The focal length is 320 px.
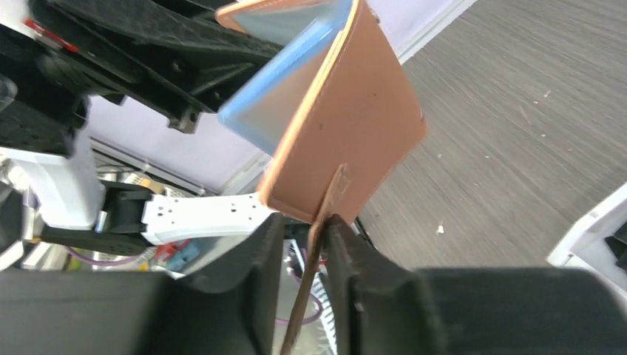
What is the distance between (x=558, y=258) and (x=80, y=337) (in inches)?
16.91

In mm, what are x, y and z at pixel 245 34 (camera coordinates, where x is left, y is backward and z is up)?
(31, -154, 71)

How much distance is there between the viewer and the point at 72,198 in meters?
0.349

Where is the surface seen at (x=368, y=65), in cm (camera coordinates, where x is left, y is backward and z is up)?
(-2.2, -12.0, 4.4)

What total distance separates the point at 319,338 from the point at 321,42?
49.7 centimetres

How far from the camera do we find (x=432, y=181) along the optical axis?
0.501 metres

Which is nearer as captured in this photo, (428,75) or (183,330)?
(183,330)

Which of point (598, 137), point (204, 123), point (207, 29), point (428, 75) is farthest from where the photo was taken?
point (204, 123)

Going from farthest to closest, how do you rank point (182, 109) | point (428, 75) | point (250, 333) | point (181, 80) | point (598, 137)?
1. point (428, 75)
2. point (598, 137)
3. point (182, 109)
4. point (181, 80)
5. point (250, 333)

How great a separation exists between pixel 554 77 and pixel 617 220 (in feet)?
0.742

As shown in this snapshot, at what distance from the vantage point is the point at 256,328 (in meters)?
0.077

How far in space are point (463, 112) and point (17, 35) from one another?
0.536 meters

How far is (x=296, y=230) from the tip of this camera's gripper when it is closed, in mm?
310

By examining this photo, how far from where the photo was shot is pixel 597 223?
312mm

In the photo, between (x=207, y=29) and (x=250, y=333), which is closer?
(x=250, y=333)

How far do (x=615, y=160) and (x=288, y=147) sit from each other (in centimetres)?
45.8

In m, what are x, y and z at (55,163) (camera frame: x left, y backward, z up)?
(0.231, -0.288, 0.017)

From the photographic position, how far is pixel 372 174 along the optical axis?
0.154 m

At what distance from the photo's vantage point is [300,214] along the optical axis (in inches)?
5.01

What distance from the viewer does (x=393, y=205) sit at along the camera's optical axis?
52.4 cm

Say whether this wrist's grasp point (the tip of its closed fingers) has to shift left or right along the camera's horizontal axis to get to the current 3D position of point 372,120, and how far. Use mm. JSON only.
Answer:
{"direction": "right", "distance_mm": 30}

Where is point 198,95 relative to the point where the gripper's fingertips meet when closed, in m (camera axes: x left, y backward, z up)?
(0.061, -0.035, 0.068)

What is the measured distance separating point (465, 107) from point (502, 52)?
0.358 ft

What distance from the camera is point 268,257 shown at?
94 mm

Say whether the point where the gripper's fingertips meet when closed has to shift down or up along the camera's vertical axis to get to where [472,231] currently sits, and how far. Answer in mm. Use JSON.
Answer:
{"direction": "down", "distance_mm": 51}

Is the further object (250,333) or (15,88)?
(15,88)

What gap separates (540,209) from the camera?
40.2 centimetres
